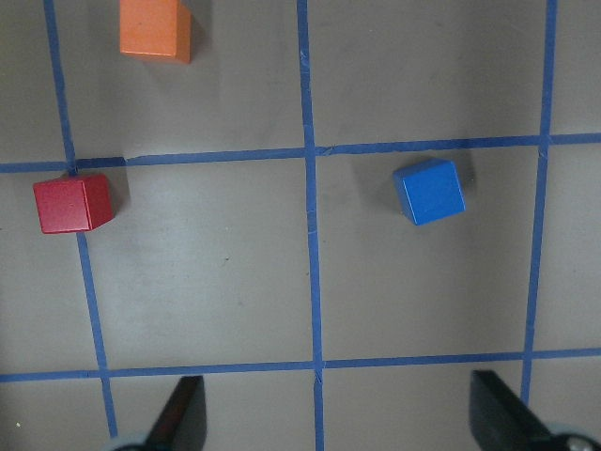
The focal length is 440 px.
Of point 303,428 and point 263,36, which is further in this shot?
point 303,428

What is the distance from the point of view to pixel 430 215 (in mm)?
406

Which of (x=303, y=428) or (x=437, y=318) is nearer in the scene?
(x=437, y=318)

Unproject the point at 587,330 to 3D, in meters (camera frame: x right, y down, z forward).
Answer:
(0.318, 0.117, 0.485)

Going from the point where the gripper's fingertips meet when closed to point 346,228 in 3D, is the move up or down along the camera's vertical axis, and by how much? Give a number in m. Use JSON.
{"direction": "up", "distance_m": 0.054}

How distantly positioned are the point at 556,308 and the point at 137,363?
47.2cm

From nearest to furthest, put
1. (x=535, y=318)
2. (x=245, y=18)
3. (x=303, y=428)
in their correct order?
(x=245, y=18) < (x=535, y=318) < (x=303, y=428)

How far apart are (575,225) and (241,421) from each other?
1.409 ft

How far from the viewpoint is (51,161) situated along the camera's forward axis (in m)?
0.448

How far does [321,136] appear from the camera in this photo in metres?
0.441

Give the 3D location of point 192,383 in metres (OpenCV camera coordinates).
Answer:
(-0.035, 0.050, 0.138)

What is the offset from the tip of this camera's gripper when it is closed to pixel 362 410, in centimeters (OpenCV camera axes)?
(5.8, 15.7, 34.8)

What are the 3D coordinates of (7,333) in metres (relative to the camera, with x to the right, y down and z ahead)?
(-0.333, 0.121, 0.489)

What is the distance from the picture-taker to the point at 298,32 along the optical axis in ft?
1.376

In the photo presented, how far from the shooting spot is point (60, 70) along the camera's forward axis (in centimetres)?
42.8

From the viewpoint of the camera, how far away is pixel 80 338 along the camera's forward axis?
1.608 ft

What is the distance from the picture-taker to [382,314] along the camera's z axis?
48.2cm

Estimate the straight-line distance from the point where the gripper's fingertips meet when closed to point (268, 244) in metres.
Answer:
0.311

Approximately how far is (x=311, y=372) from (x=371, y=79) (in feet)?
1.062

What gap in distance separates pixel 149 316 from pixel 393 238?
28.1cm

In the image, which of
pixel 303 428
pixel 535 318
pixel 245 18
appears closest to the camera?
pixel 245 18

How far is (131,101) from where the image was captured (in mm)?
434

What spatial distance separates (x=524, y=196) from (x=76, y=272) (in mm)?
482

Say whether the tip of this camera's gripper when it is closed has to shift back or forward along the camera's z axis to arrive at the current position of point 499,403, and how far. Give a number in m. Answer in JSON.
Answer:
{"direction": "back", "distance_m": 0.037}

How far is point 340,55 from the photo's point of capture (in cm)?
42.4

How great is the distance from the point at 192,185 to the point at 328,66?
0.181 metres
